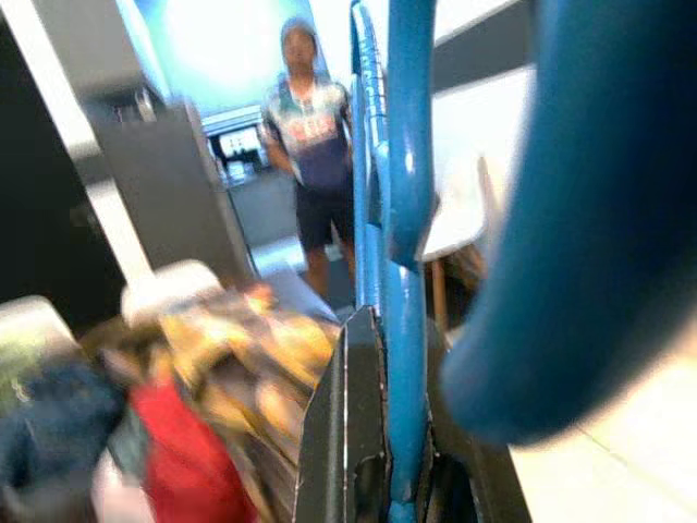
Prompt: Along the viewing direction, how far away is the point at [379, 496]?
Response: 6 centimeters

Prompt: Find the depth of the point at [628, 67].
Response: 4 centimeters

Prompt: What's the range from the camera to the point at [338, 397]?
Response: 7 centimeters

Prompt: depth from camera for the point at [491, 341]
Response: 5 centimeters

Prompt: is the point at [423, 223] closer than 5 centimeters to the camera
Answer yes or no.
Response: no

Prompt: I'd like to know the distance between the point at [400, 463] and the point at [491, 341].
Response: 3 centimeters

